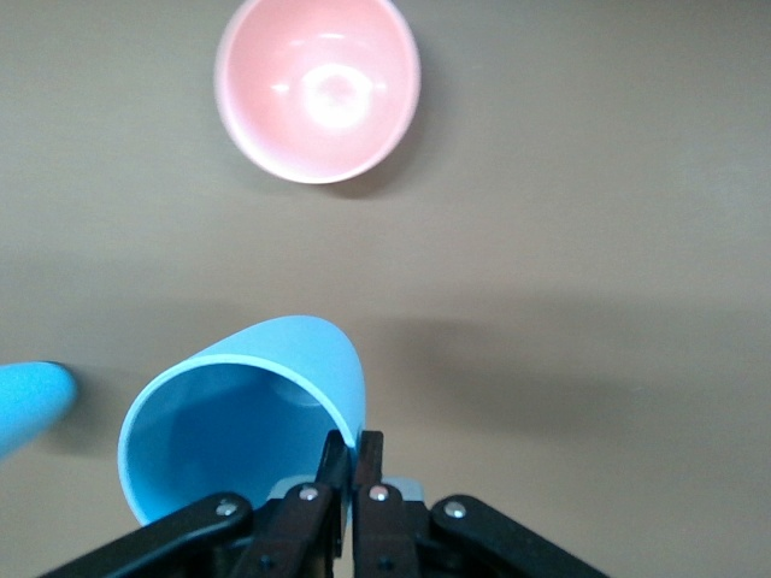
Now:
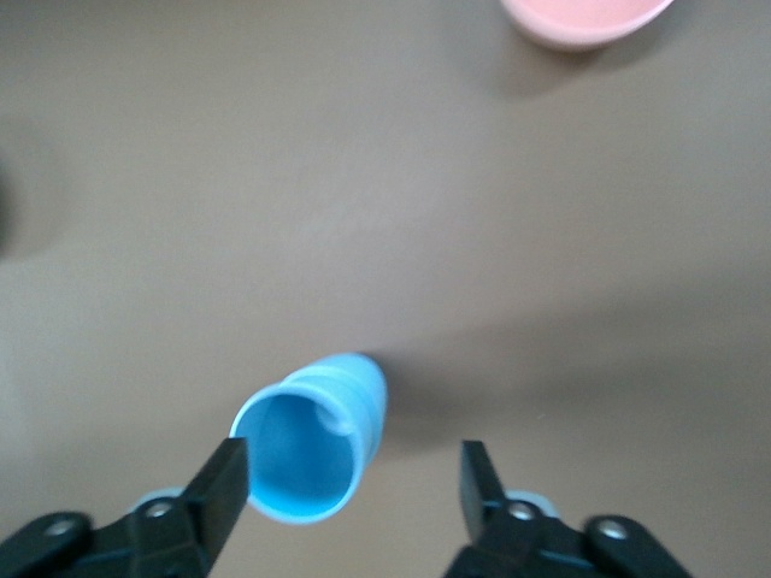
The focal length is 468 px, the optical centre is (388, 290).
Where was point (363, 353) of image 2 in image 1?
[61, 366]
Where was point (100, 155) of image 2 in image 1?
out of view
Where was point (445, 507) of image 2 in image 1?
[97, 517]
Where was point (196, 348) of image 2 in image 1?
out of view
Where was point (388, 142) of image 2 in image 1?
[124, 186]
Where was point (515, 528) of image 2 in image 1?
on the gripper
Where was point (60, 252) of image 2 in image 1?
out of view
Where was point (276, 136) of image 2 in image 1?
[21, 138]
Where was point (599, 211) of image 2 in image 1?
hidden
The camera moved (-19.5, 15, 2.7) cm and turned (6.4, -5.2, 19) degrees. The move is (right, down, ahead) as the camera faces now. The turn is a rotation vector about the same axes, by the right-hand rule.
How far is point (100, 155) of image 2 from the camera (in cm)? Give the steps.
Match in image 1: out of view, so can't triangulate
Estimated depth ≈ 42.1 cm
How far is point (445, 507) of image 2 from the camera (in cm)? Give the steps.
Match in image 1: (97, 517)
Lens distortion: small
Corrected for the turn = (97, 517) rotated by (-6.4, 5.2, -19) degrees = (233, 653)
Parallax in x = 233 - 445 = -212 px
Pixels from centre = 233 - 388 = -155 px
Depth = (focal length × move right - pixels from centre × move ahead) / parallax = (468 × (-19.5) - (-155) × 2.7) / (-212) = (-9126 - (-418.5)) / (-212) = -8707.5 / (-212) = 41.1 cm
